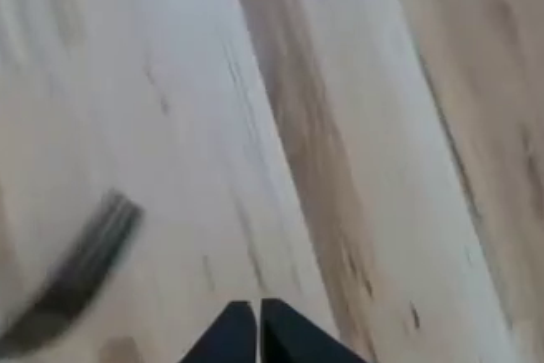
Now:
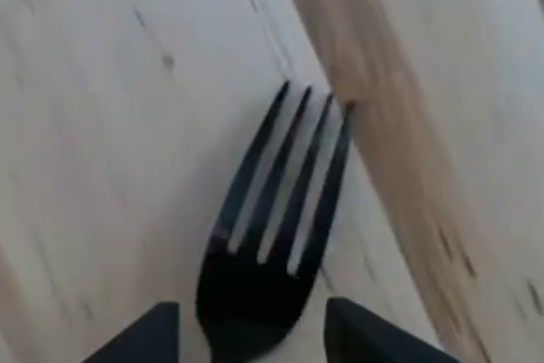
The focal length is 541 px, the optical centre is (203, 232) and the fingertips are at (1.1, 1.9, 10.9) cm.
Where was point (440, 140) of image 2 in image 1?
[357, 188]
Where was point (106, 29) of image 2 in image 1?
[123, 76]
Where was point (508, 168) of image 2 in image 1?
[404, 214]
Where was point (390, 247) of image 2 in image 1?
[311, 263]
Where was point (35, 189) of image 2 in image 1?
[44, 187]
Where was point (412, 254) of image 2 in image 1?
[327, 271]
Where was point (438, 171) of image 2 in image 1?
[353, 211]
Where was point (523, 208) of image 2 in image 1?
[412, 245]
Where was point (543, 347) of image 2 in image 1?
[418, 355]
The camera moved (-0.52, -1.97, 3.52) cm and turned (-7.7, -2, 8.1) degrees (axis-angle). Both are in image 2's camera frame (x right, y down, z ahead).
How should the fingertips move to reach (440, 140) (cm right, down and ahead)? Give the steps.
In image 1: (357, 188)
Lens distortion: small
With the camera's turn undone = (357, 188) rotated by (7.7, 2, -8.1) degrees = (368, 89)
Disparity in x = 368 - 440 = -72 px
Pixels from centre = 368 - 203 = 165 px
Depth = (focal length * move right - pixels from centre * move ahead) / disparity = (541 * (-0.52) - 165 * 3.52) / (-72) = (-281.32 - 580.8) / (-72) = -862.12 / (-72) = 12.0 cm
Right of the camera = (x - centre x) * depth / focal length = (440 - 203) * 12.0 / 541 = 5.3 cm
Down from the camera = (y - centre y) * depth / focal length = (140 - 232) * 12.0 / 541 = -2.0 cm
From the fingertips = (right, down, depth) - fingertips = (5.3, -2.0, 12.0) - (1.1, 1.9, 10.9) = (4.2, -3.9, 1.1) cm
Between the fingers? no
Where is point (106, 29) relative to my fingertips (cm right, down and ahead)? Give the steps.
In image 1: (123, 76)
Lens distortion: small
With the camera's turn undone = (123, 76) rotated by (7.7, 2, -8.1) degrees = (111, 7)
Disparity in y = 7 - 29 = -22 px
Pixels from centre = 7 - 232 = -225 px
Depth = (focal length * move down - pixels from centre * move ahead) / disparity = (541 * (-1.97) - (-225) * 3.52) / (-22) = (-1065.77 - (-792)) / (-22) = -273.77 / (-22) = 12.4 cm
Right of the camera = (x - centre x) * depth / focal length = (106 - 203) * 12.4 / 541 = -2.2 cm
Down from the camera = (y - centre y) * depth / focal length = (29 - 232) * 12.4 / 541 = -4.7 cm
From the fingertips = (right, down, depth) - fingertips = (-2.2, -4.7, 12.4) - (1.1, 1.9, 10.9) = (-3.3, -6.6, 1.5) cm
Between the fingers? no
